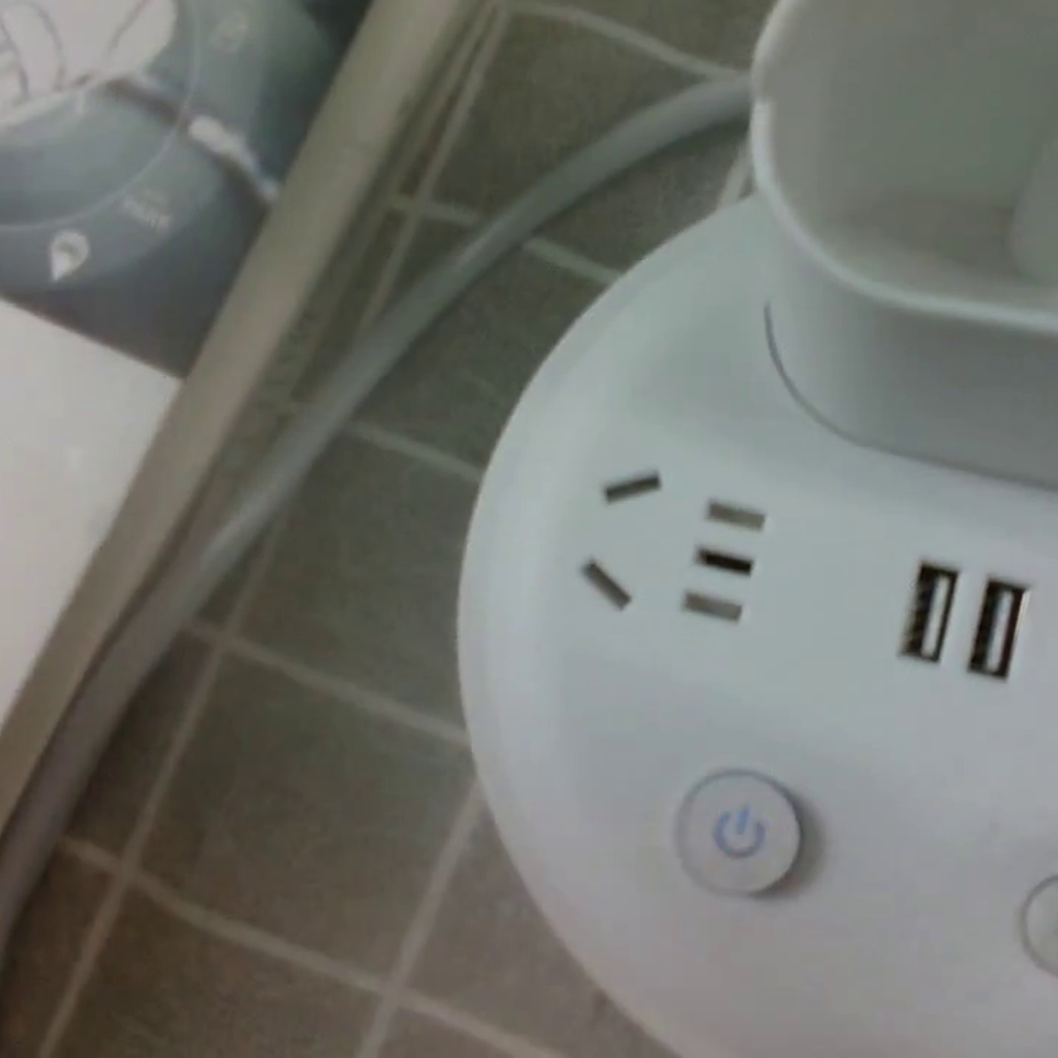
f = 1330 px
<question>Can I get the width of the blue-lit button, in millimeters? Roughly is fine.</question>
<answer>The blue-lit button: about 16 mm.</answer>
